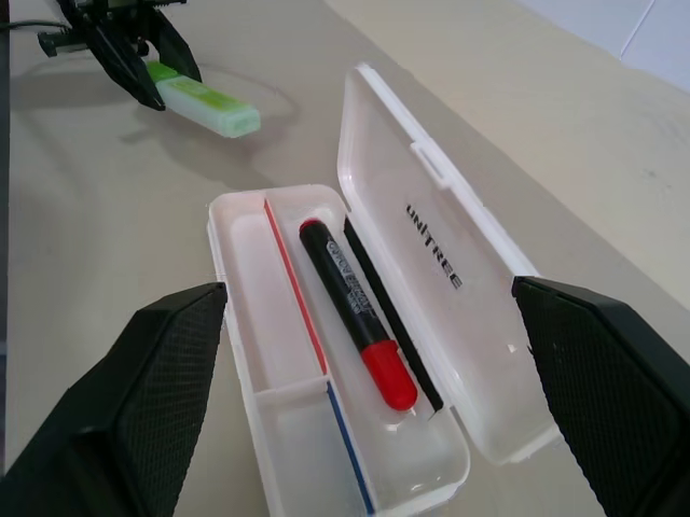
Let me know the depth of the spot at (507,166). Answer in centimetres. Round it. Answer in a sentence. From the lens, the spot at (507,166) is about 39 cm away.
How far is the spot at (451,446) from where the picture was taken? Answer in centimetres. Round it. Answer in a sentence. Looking through the camera, the spot at (451,446) is about 21 cm away.
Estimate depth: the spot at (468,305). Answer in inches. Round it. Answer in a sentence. The depth of the spot at (468,305) is 7 in.
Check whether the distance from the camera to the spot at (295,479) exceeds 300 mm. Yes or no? No
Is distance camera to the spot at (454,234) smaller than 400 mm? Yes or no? Yes
